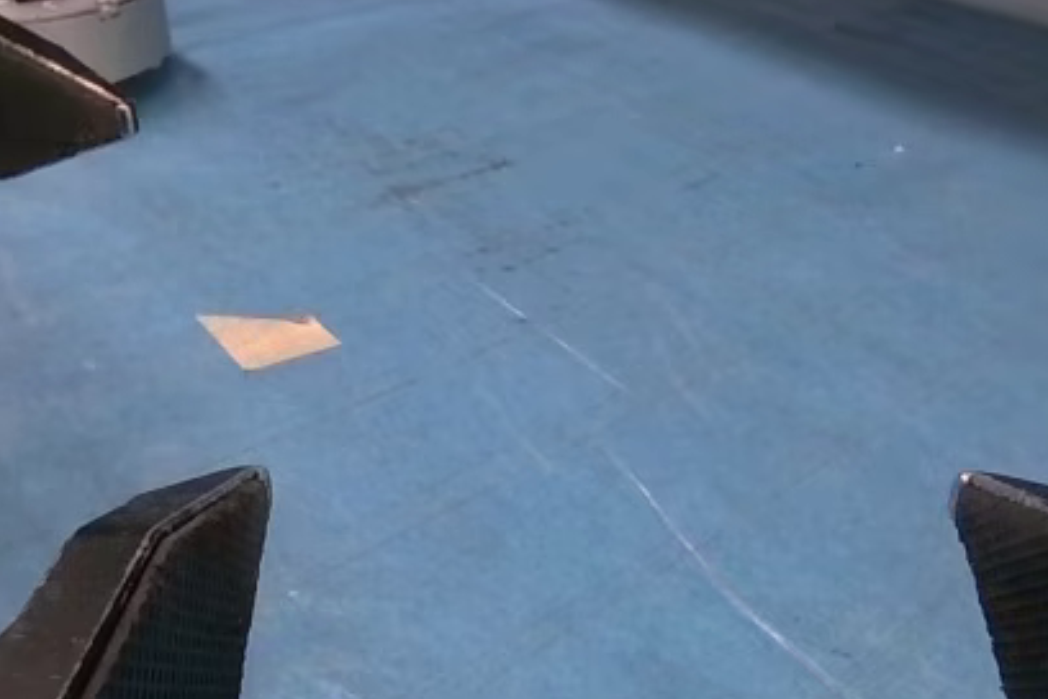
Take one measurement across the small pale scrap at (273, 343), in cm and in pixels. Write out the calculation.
True size ≈ 2.9 cm
Opposite edges: (219, 343), (337, 343)
Size in pixels = 337 − 219 = 118 px
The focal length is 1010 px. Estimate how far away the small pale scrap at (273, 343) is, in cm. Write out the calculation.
Depth = focal length × true size ÷ size in pixels = 1010 × 2.9 ÷ 118 = 24.8 cm
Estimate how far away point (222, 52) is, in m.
0.41
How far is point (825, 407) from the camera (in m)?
0.23
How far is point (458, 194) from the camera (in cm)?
31.9
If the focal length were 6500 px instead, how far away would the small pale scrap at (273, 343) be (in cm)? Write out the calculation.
Depth = focal length × true size ÷ size in pixels = 6500 × 2.9 ÷ 118 = 159.7 cm
